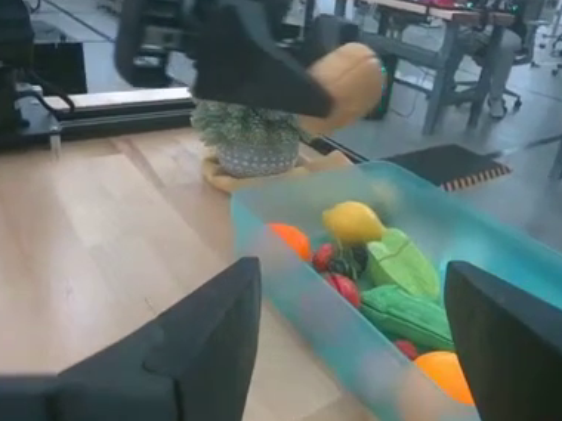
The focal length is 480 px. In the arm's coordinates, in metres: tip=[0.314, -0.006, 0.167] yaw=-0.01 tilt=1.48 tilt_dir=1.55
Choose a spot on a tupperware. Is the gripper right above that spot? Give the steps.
Tupperware: pixel (525, 275)
Where the gripper would land: below the image
Offset right in the image ≈ 0.184 m
Offset up in the image ≈ 0.242 m
Image right, in the arm's axes = (cos(yaw), sin(yaw)) = (cos(-0.01), sin(-0.01)) = (1.000, -0.010)
Image up, in the arm's axes = (-sin(yaw), cos(yaw)) = (0.010, 1.000)
Move = offset right * image right + offset up * image up = 0.184 * (1.000, -0.010) + 0.242 * (0.010, 1.000) = (0.186, 0.240) m
Goal = tip + move = (0.314, -0.006) + (0.186, 0.240) = (0.500, 0.234) m
Distance to move = sqrt(0.186^2 + 0.240^2) = 0.304 m
Lined up (within 0.02 m)? 0.304 >= 0.02, so no
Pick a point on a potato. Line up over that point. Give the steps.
Potato: pixel (352, 79)
Where the gripper would land: below the image
Offset right in the image ≈ 0.013 m
Offset up in the image ≈ 0.176 m
Image right, in the arm's axes = (cos(yaw), sin(yaw)) = (cos(-0.01), sin(-0.01)) = (1.000, -0.010)
Image up, in the arm's axes = (-sin(yaw), cos(yaw)) = (0.010, 1.000)
Move = offset right * image right + offset up * image up = 0.013 * (1.000, -0.010) + 0.176 * (0.010, 1.000) = (0.015, 0.176) m
Goal = tip + move = (0.314, -0.006) + (0.015, 0.176) = (0.329, 0.170) m
Distance to move = sqrt(0.015^2 + 0.176^2) = 0.177 m
Lined up to begin with (within 0.02 m)? 0.177 >= 0.02, so no
